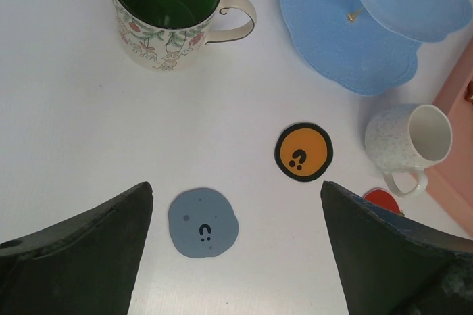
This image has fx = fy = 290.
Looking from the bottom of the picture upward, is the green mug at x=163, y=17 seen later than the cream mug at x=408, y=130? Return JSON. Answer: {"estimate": "yes"}
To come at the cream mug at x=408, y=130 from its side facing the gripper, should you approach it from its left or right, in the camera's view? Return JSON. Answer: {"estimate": "left"}
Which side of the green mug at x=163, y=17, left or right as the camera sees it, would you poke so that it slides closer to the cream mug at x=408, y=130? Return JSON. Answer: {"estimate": "left"}
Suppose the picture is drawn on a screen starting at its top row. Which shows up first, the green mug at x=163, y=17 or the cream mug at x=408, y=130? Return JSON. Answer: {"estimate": "the green mug"}
